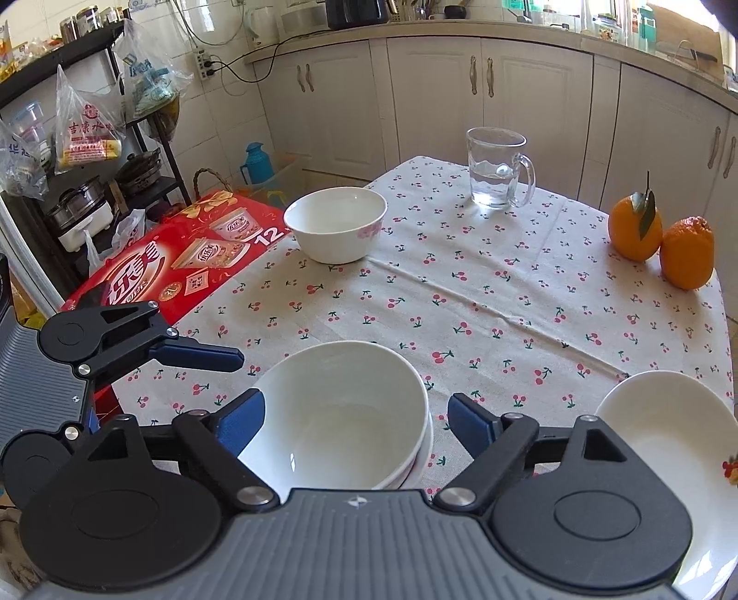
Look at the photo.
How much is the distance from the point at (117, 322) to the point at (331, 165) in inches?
65.5
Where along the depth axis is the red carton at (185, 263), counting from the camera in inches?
19.2
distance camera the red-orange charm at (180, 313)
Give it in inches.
no red-orange charm visible
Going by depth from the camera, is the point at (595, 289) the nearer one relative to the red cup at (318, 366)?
red cup not visible
